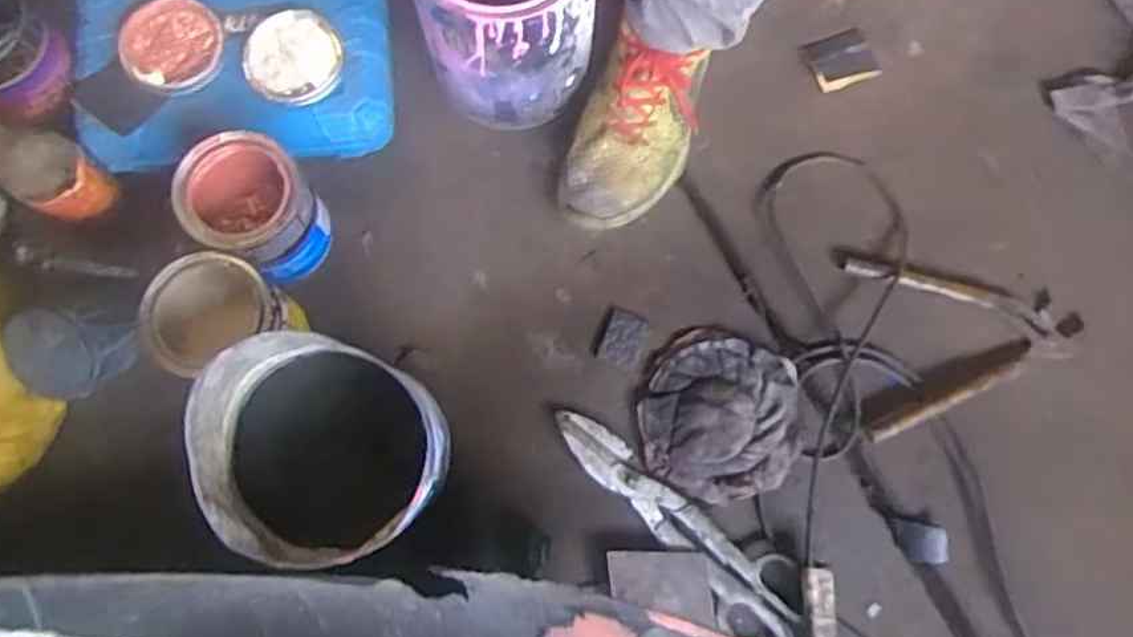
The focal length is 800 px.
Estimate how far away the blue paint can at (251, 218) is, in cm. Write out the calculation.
Edges: (176, 168), (332, 246)
True span ≈ 15.8 cm
Apparent span = √((332 − 176)² + (246 − 168)²) = 174 px
Distance from the camera = focal length × true span ÷ apparent span = 800 × 15.8 ÷ 174 = 72.6 cm
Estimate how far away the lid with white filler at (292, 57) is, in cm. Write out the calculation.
Edges: (241, 57), (344, 57)
True span ≈ 9.4 cm
Apparent span = 344 − 241 = 103 px
Distance from the camera = focal length × true span ÷ apparent span = 800 × 9.4 ÷ 103 = 73.0 cm
